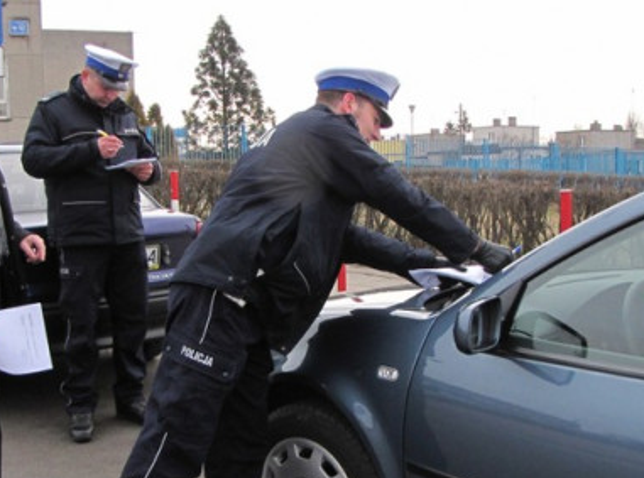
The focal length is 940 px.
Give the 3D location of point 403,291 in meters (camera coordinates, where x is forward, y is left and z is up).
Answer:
(3.69, -0.32, -0.21)

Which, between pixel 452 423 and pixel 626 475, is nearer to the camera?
pixel 626 475

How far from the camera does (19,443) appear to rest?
4965mm

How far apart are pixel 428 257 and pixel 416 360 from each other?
2.27 feet

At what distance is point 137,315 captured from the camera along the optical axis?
5189 millimetres

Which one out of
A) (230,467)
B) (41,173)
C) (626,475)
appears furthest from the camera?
(41,173)

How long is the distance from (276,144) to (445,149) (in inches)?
813

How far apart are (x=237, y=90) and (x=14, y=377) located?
1910 inches

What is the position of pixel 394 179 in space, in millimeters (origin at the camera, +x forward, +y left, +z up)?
(2980, -230, 186)

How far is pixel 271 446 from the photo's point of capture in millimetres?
3360

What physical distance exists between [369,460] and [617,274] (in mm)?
982

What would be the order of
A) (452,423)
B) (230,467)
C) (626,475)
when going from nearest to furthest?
(626,475) < (452,423) < (230,467)

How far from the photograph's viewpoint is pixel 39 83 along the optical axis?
26.8 meters

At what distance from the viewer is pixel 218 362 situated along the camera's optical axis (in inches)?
113

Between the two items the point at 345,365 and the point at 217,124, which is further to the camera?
the point at 217,124

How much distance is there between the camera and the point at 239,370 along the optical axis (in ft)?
9.61

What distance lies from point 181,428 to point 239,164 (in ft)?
2.84

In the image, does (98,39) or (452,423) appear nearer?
(452,423)

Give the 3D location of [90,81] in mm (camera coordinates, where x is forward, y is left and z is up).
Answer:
(4988, 1225, 830)

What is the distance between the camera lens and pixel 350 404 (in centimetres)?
304

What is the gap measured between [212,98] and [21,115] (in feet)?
91.5

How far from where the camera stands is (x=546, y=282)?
8.93 ft

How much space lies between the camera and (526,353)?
8.66 feet
